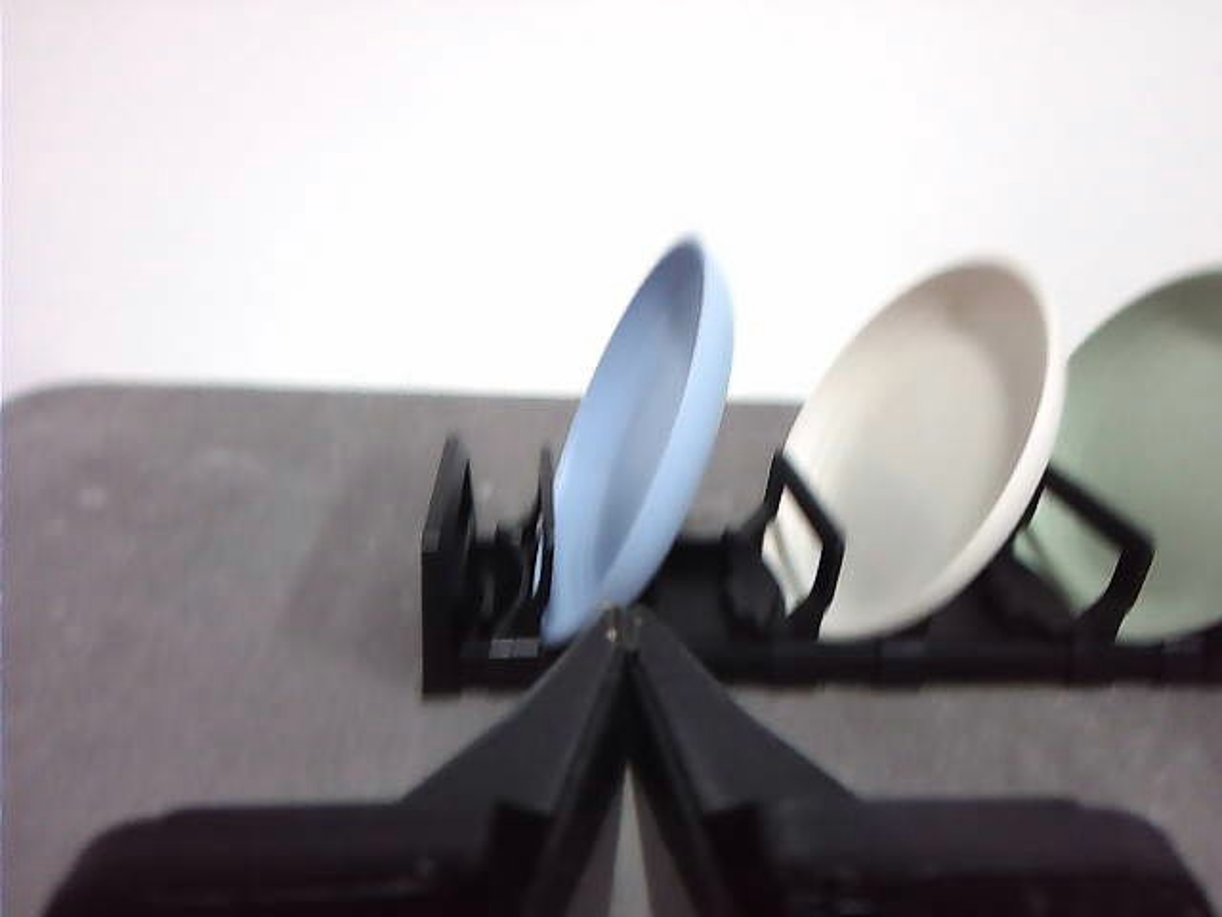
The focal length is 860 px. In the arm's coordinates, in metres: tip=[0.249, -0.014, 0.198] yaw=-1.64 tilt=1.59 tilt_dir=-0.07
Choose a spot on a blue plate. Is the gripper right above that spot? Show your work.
Blue plate: at (644, 440)
Going straight down, the gripper lands: below the image
Offset right in the image: about 0.015 m
Offset up in the image: about 0.348 m
Image right, in the arm's axes = (cos(yaw), sin(yaw)) = (cos(-1.64), sin(-1.64)) = (-0.069, -0.998)
Image up, in the arm's axes = (-sin(yaw), cos(yaw)) = (0.998, -0.069)
Move = offset right * image right + offset up * image up = 0.015 * (-0.069, -0.998) + 0.348 * (0.998, -0.069) = (0.346, -0.039) m
Target = tip + move = (0.249, -0.014) + (0.346, -0.039) = (0.595, -0.053) m
Length of the move = sqrt(0.346^2 + (-0.039)^2) = 0.348 m
Lined up (within 0.02 m)? 0.348 >= 0.02, so no
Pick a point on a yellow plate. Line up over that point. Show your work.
Yellow plate: at (930, 446)
Going straight down, the gripper lands: below the image
Offset right in the image: about 0.162 m
Offset up in the image: about 0.323 m
Image right, in the arm's axes = (cos(yaw), sin(yaw)) = (cos(-1.64), sin(-1.64)) = (-0.069, -0.998)
Image up, in the arm's axes = (-sin(yaw), cos(yaw)) = (0.998, -0.069)
Move = offset right * image right + offset up * image up = 0.162 * (-0.069, -0.998) + 0.323 * (0.998, -0.069) = (0.311, -0.184) m
Target = tip + move = (0.249, -0.014) + (0.311, -0.184) = (0.560, -0.198) m
Length of the move = sqrt(0.311^2 + (-0.184)^2) = 0.361 m
Lined up before moving (within 0.02 m)? 0.361 >= 0.02, so no
